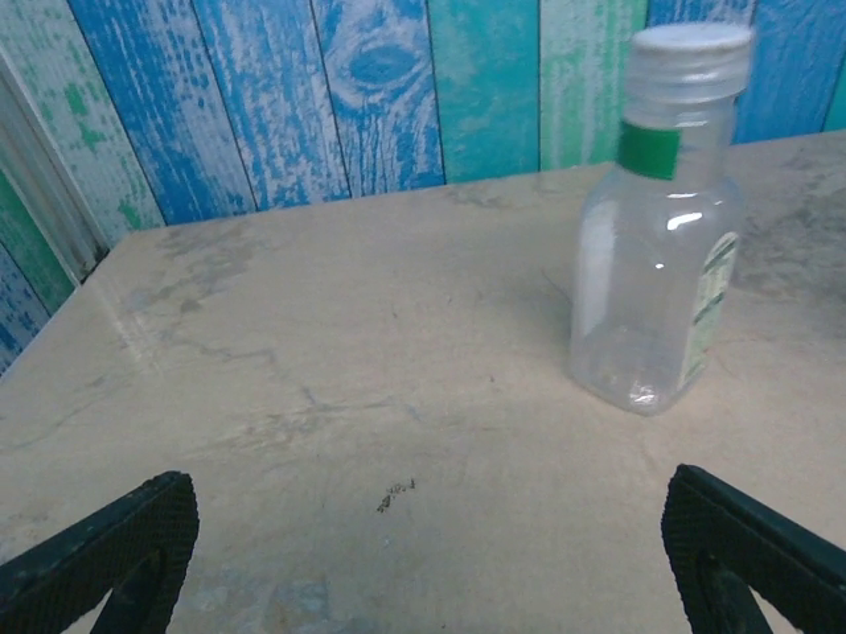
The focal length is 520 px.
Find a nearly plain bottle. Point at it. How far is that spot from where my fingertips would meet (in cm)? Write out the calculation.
Where the fingertips would meet: pixel (428, 496), depth ≈ 9.5 cm
Nearly plain bottle: pixel (662, 218), depth ≈ 19.6 cm
Forward = object depth - fingertip depth = 19.6 - 9.5 = 10.1 cm
Right of the fingertips ≈ 9.0 cm
Down from the fingertips ≈ -7.1 cm
Total distance = sqrt(forward^2 + right^2 + down^2) = sqrt(10.1^2 + 9.0^2 + (-7.1)^2) = 15.3 cm
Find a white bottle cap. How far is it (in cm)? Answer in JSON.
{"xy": [689, 62], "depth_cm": 16.8}
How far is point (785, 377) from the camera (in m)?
0.258
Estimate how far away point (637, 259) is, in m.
0.210
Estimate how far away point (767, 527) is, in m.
0.068
